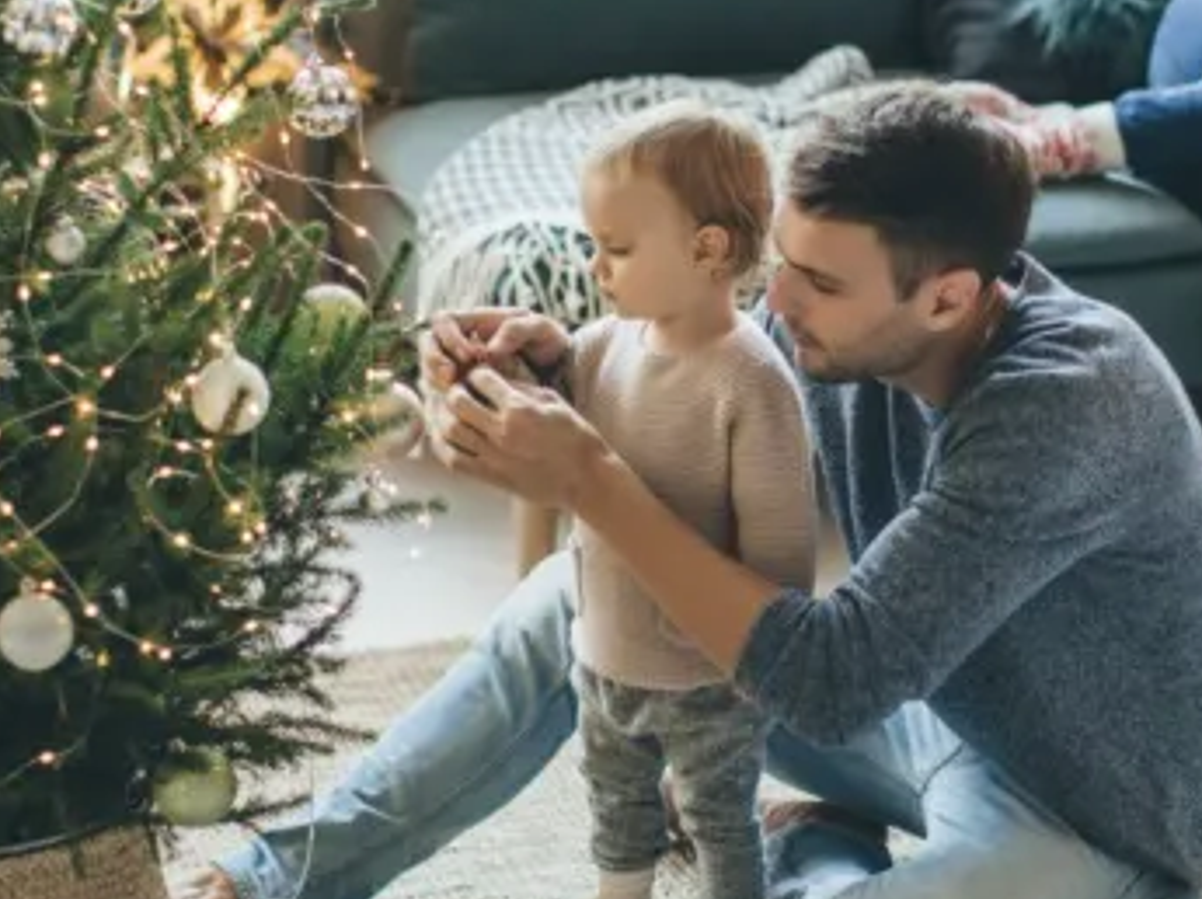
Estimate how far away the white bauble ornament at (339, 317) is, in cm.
249.8
